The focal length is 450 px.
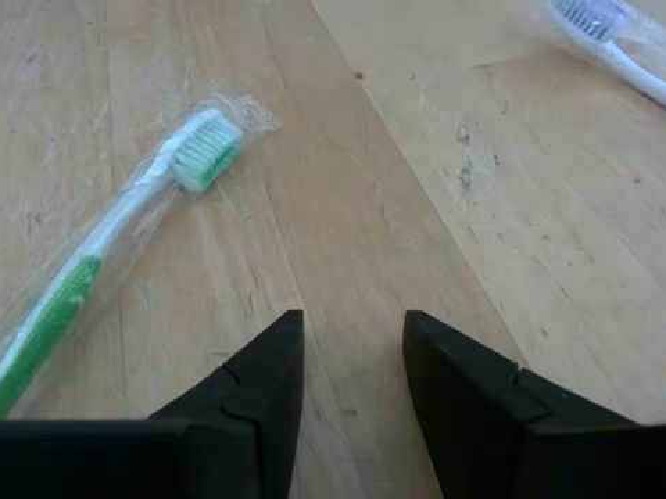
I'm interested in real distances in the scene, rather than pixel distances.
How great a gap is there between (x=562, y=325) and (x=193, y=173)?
111 millimetres

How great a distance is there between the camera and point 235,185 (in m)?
0.140

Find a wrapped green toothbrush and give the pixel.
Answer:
[85,277]

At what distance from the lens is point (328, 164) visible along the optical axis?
146 millimetres

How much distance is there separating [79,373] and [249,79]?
0.120m

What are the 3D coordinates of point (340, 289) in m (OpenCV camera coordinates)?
(0.002, 0.011, 0.120)

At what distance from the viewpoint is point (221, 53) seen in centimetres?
18.1

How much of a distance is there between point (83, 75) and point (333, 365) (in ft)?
0.494

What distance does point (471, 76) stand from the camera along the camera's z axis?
0.177 meters

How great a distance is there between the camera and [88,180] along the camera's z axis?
0.139 metres

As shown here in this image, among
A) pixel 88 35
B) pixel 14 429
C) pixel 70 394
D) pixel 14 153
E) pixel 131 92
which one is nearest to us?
pixel 14 429

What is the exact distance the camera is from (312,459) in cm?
9.6

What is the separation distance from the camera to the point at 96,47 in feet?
0.596

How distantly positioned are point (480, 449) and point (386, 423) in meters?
0.034

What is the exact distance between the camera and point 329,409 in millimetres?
102

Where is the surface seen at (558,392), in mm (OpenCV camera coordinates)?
(33, 21, 68)

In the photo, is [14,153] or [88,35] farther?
[88,35]

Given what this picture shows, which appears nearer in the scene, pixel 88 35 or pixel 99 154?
pixel 99 154
